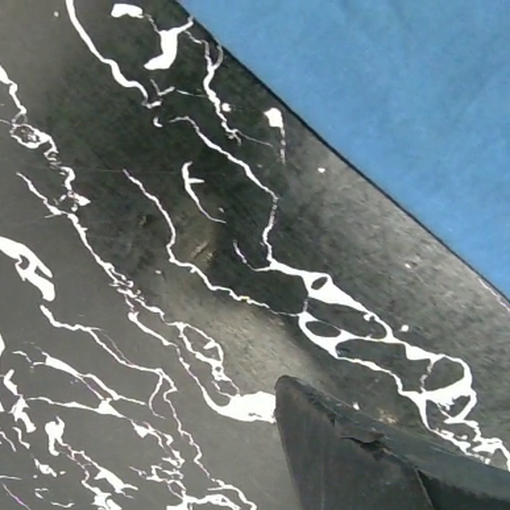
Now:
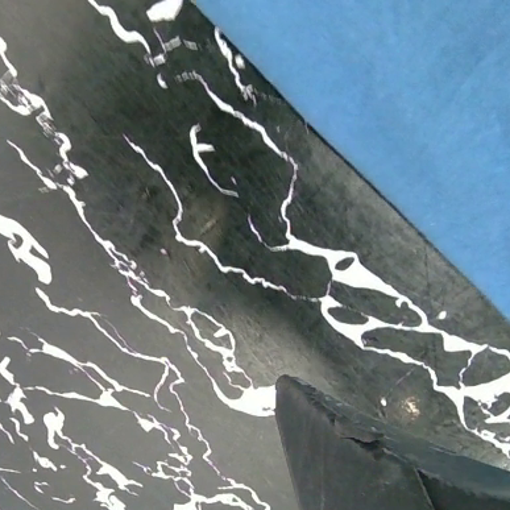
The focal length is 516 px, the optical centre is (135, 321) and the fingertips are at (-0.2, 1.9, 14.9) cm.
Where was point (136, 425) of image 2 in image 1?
[132, 431]
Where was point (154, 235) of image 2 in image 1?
[150, 257]
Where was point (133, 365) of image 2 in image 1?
[130, 376]
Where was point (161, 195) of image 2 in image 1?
[156, 222]
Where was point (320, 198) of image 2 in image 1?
[297, 226]
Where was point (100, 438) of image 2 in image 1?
[98, 444]
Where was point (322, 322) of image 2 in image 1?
[300, 335]
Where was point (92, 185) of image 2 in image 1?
[94, 212]
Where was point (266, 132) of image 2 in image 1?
[250, 168]
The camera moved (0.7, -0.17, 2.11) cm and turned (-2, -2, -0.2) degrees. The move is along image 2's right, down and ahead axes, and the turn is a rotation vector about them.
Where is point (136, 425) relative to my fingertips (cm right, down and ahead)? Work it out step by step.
Match in image 1: (132, 431)
Lens distortion: small
Corrected for the turn = (132, 431) rotated by (2, 2, 0.2) degrees = (150, 412)
Parallax in x = 150 − 136 = 14 px
Pixels from centre = 150 − 135 = 15 px
Depth = (focal length × move right − pixels from centre × move ahead) ÷ parallax = (516 × 0.7 − 15 × 2.11) ÷ 14 = (361.2 − 31.65) ÷ 14 = 329.55 ÷ 14 = 23.5 cm
Right of the camera = (x − centre x) × depth ÷ focal length = (136 − 135) × 23.5 ÷ 516 = 0.0 cm
Down from the camera = (y − centre y) × depth ÷ focal length = (425 − 321) × 23.5 ÷ 516 = 4.7 cm
Offset = (right, down, depth) − fingertips = (0.0, 4.7, 23.5) − (-0.2, 1.9, 14.9) = (0.2, 2.8, 8.6) cm
Would closing now pinch that exact spot? no
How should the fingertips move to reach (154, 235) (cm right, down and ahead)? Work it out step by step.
Match in image 1: (150, 257)
Lens distortion: small
Corrected for the turn = (150, 257) rotated by (2, 2, 0.2) degrees = (168, 239)
Parallax in x = 168 − 154 = 14 px
Pixels from centre = 168 − 135 = 33 px
Depth = (focal length × move right − pixels from centre × move ahead) ÷ parallax = (516 × 0.7 − 33 × 2.11) ÷ 14 = (361.2 − 69.63) ÷ 14 = 291.57 ÷ 14 = 20.8 cm
Right of the camera = (x − centre x) × depth ÷ focal length = (154 − 135) × 20.8 ÷ 516 = 0.8 cm
Down from the camera = (y − centre y) × depth ÷ focal length = (235 − 321) × 20.8 ÷ 516 = -3.5 cm
Offset = (right, down, depth) − fingertips = (0.8, -3.5, 20.8) − (-0.2, 1.9, 14.9) = (1.0, -5.4, 5.9) cm
Would closing now pinch that exact spot? no
